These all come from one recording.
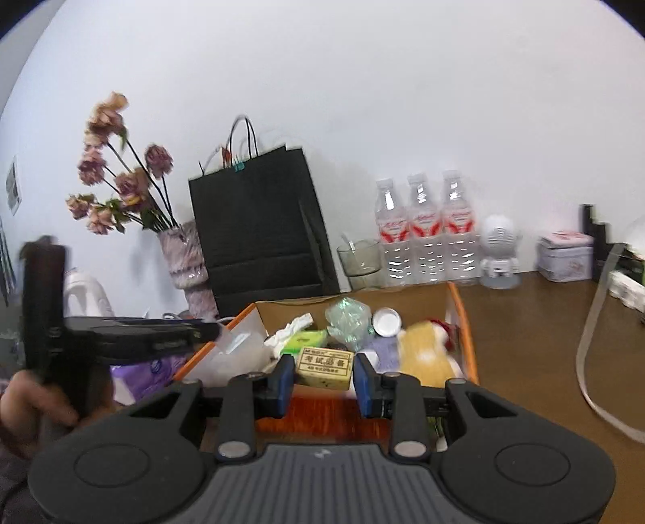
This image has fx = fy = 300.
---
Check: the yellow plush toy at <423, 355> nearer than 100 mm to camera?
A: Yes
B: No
B
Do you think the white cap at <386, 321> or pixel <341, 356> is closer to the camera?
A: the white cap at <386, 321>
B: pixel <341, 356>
B
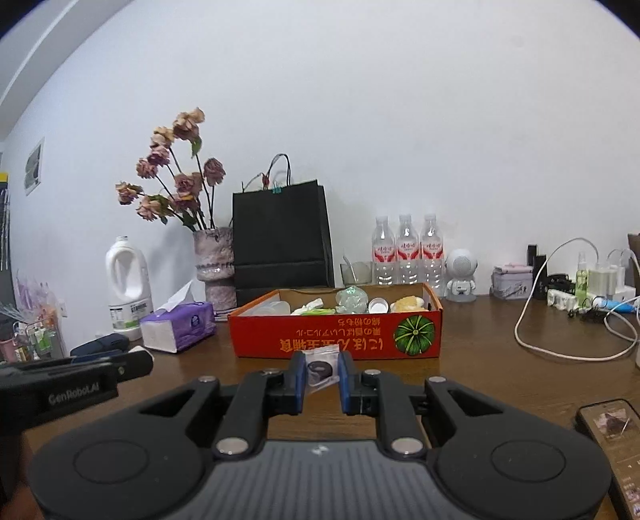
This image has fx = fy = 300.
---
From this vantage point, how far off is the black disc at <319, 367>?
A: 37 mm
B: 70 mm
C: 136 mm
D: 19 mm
C
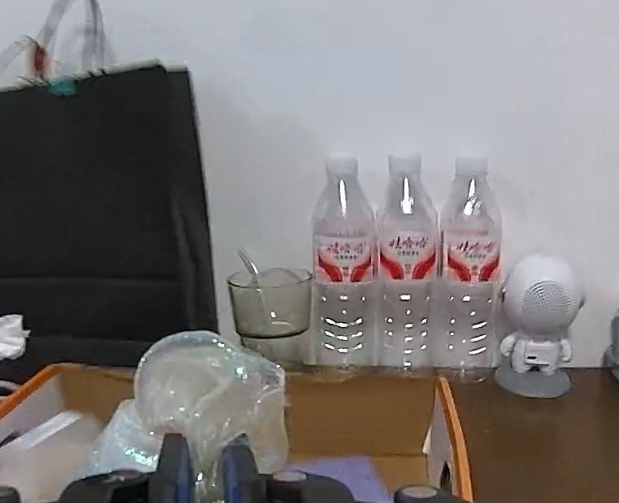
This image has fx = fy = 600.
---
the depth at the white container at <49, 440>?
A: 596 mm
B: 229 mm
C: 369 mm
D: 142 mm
C
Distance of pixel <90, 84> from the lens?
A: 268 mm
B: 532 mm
B
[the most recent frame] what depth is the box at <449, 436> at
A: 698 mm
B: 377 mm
B
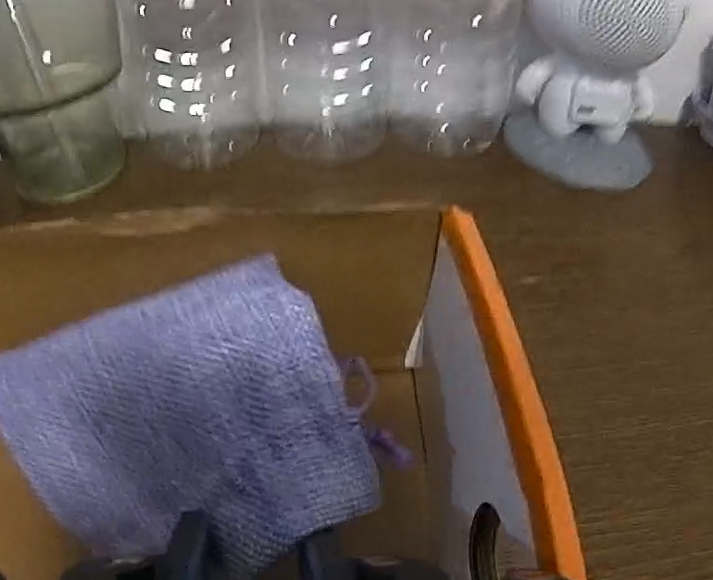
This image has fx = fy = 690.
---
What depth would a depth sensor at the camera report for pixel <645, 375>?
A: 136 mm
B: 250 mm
B
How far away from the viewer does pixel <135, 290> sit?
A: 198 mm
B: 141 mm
A
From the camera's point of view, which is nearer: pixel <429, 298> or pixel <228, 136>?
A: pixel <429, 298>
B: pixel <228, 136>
A
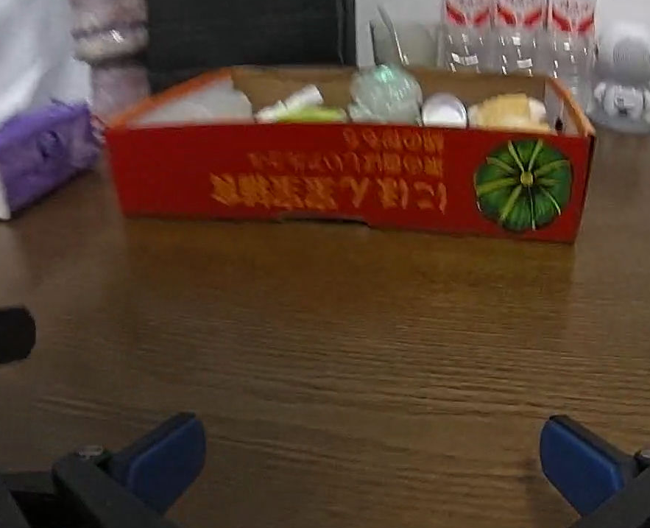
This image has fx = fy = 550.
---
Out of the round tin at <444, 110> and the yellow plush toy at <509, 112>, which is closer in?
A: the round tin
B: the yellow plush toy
B
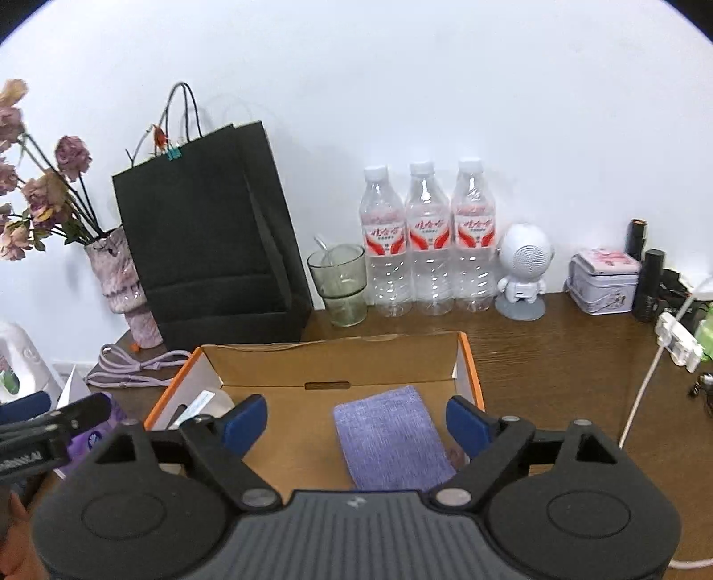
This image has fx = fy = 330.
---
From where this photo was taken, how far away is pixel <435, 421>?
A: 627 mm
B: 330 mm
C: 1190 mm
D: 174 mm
B
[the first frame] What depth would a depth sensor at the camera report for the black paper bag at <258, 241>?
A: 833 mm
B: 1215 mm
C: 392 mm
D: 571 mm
D
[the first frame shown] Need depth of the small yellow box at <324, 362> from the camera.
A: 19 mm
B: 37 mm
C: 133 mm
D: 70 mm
C
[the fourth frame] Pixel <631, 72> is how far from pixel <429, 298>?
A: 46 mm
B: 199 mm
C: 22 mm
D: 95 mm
B
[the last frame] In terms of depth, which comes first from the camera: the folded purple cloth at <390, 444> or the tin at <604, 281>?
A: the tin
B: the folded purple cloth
B
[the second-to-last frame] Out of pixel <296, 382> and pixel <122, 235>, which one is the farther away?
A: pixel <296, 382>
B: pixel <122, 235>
B
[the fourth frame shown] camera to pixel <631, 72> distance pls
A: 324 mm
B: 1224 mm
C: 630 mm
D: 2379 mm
A
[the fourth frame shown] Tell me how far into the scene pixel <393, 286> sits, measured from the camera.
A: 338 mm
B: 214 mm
B
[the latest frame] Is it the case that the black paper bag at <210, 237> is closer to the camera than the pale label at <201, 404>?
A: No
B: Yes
A
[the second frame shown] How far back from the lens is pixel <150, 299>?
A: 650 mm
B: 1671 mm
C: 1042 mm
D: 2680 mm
A
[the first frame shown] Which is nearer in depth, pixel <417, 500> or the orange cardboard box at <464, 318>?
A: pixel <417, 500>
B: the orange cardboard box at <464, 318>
A
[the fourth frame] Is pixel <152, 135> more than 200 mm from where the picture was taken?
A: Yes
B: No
A
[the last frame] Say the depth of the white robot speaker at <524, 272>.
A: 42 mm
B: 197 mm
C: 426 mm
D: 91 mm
C
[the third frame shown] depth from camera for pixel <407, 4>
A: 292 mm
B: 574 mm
B
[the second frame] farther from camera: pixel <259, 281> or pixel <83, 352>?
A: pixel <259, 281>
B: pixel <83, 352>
A
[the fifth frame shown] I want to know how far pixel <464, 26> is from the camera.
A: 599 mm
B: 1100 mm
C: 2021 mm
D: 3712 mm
A
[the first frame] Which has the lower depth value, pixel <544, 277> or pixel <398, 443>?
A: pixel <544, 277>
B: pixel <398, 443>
B
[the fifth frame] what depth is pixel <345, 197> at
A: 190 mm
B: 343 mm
B
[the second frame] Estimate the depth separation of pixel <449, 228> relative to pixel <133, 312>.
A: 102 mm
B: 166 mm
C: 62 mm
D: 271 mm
B
